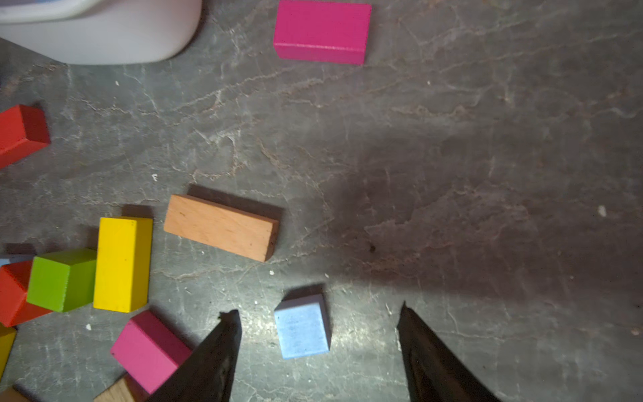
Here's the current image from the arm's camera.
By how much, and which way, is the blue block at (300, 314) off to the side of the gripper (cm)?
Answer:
left: 1.1 cm
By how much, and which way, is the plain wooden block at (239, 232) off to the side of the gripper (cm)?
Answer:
left: 5.1 cm
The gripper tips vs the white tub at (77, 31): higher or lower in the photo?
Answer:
lower
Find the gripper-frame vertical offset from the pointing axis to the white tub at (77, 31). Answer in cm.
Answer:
up: 10.9 cm
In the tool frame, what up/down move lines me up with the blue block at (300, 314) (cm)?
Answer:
down: 3.4 cm
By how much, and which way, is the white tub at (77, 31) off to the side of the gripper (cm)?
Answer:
left: 13.8 cm
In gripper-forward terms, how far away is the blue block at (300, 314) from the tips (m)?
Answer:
0.031 m
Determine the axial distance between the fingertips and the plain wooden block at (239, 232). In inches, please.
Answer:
2.3 in
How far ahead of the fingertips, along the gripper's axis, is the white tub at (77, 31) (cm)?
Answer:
9.0 cm
